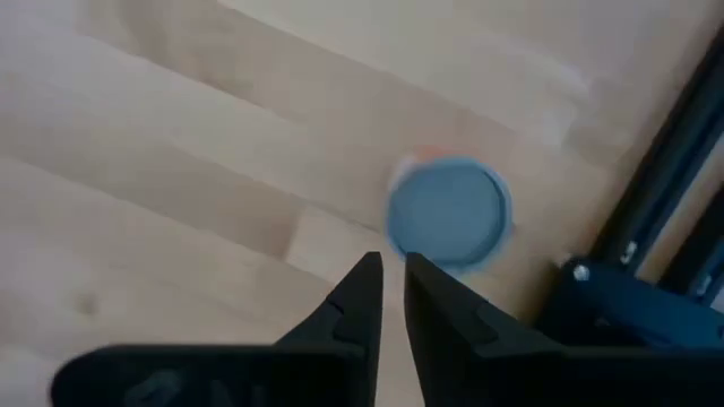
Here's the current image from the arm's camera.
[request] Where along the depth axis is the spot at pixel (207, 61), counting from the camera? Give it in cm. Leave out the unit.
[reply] 23.2
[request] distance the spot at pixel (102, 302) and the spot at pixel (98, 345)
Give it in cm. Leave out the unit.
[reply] 3.8
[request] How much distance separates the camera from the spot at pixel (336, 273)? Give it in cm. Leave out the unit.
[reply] 26.2
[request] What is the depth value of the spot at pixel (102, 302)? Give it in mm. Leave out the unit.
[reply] 276
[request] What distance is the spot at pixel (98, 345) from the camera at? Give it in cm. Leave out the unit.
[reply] 28.4
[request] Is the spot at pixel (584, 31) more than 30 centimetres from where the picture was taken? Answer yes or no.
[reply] No.
